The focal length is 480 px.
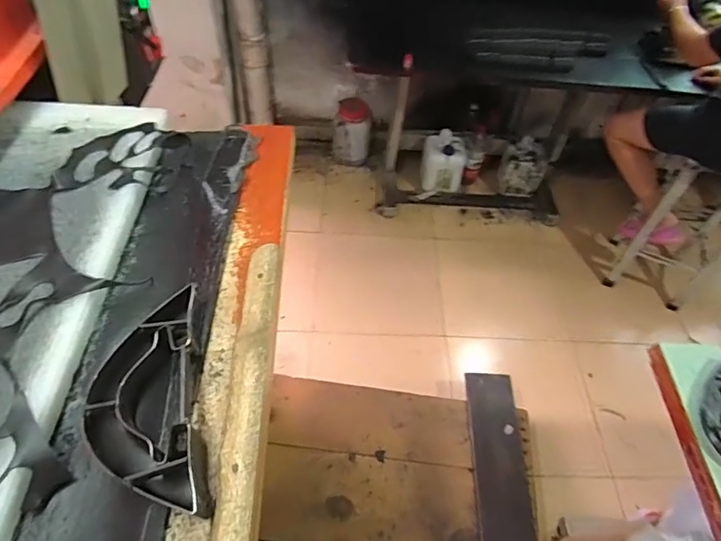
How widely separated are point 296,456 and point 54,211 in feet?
3.02

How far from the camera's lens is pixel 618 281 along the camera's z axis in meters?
2.00

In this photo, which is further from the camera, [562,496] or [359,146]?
[359,146]

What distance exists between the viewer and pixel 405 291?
6.309 ft

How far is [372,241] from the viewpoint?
1.94 meters

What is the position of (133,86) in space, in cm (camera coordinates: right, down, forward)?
(-49.3, -40.0, 106.9)

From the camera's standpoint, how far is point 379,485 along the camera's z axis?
4.371 ft

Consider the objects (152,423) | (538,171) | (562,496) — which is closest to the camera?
(152,423)

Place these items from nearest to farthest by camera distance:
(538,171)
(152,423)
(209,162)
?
(152,423) < (209,162) < (538,171)

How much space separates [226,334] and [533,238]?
184.8 cm

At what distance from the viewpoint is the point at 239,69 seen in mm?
2034

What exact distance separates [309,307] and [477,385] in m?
0.72

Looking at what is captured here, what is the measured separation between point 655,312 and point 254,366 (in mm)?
1992

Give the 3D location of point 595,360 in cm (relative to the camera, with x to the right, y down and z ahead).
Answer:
(89.0, 34.0, 178.2)

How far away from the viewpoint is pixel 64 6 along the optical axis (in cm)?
79.0

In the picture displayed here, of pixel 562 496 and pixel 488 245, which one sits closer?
pixel 562 496

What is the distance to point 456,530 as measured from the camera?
1276 mm

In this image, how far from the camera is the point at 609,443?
1.59 meters

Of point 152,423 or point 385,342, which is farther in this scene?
point 385,342

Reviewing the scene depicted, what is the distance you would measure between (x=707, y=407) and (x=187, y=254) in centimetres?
93.8

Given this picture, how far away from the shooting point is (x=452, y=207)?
2.22 meters

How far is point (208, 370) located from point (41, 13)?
0.62 m

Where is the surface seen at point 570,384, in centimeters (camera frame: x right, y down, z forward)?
(78.2, 42.2, 175.3)
